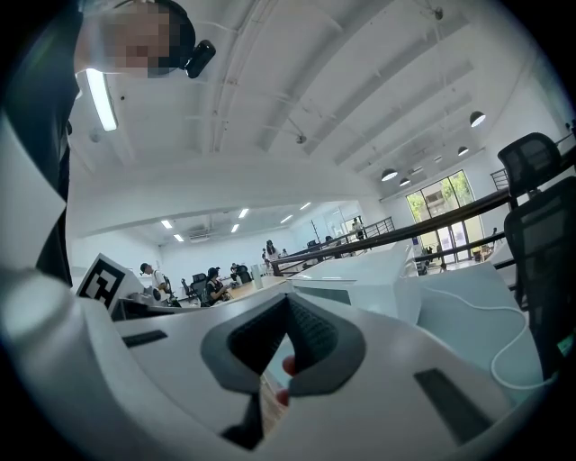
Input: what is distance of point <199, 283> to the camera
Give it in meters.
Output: roughly 2.451 meters
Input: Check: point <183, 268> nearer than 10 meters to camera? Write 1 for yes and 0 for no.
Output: 1
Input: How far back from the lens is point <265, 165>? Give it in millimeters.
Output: roughly 3241 millimeters
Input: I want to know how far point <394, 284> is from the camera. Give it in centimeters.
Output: roughly 22.0 centimeters
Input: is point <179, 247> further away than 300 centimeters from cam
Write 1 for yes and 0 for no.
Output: 1
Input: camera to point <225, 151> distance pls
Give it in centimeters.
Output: roughly 274.4 centimeters
